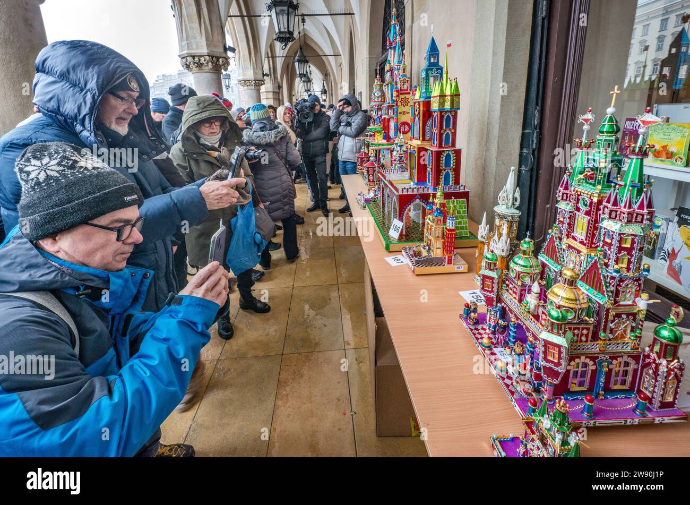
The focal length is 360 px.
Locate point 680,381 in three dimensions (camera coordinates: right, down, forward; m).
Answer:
(1.05, 0.40, 1.12)

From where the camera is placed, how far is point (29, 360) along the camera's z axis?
0.83 m

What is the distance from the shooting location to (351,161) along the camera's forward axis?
6570mm

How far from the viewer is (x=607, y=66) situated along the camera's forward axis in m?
2.13

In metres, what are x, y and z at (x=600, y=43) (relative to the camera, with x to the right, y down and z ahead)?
(1.51, -1.23, 2.13)

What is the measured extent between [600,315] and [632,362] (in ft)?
0.68

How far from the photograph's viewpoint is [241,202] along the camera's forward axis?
8.16 feet

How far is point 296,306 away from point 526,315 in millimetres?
3079

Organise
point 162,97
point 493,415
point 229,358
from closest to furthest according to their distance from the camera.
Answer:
point 493,415
point 229,358
point 162,97

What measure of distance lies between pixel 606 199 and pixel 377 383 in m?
1.59

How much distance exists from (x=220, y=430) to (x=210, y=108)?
246 centimetres

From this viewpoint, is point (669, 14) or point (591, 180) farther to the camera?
point (669, 14)

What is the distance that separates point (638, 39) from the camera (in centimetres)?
196

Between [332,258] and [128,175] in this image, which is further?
[332,258]

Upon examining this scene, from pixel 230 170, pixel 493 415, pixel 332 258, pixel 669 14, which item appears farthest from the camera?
pixel 332 258

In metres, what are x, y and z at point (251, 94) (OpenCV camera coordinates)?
(-3.53, -5.99, 13.67)

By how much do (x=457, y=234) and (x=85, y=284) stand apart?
2425mm

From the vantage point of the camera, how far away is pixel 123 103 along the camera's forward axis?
1.75m

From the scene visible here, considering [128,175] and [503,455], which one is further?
[128,175]

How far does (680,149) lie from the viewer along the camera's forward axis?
1.76 metres

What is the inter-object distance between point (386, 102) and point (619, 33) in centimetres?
273

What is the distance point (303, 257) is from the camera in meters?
5.55

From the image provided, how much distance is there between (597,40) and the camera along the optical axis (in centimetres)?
214
